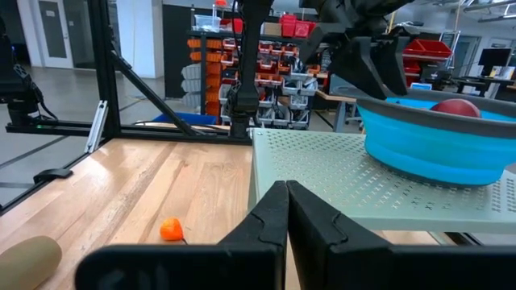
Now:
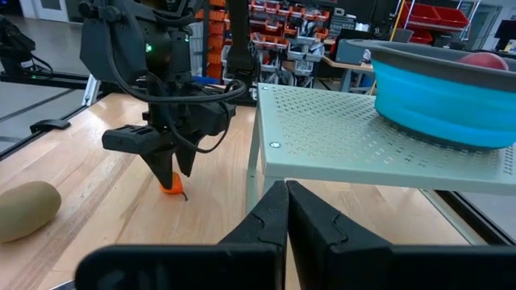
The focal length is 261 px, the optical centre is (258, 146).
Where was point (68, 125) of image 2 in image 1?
[71, 173]
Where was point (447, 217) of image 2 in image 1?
hidden
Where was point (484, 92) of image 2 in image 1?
[461, 136]
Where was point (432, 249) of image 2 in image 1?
on the gripper
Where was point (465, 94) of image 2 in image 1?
[445, 138]
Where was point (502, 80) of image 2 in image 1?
[476, 126]
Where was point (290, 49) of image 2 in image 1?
[285, 85]
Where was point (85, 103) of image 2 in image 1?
[88, 150]
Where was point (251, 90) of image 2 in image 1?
[248, 130]
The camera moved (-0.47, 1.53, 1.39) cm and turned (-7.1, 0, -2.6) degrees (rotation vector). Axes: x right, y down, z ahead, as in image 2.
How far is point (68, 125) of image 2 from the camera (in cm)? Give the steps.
In image 1: (71, 173)
Lens distortion: small
With the camera's turn undone = (71, 173) rotated by (7.1, 0, 2.6) degrees = (71, 132)
Disparity in y = 132 - 125 = 7 px, too small to triangulate
Depth by eye ≈ 51.7 cm
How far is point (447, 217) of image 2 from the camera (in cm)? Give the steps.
In image 1: hidden, so can't triangulate
Depth by eye ≈ 40.1 cm
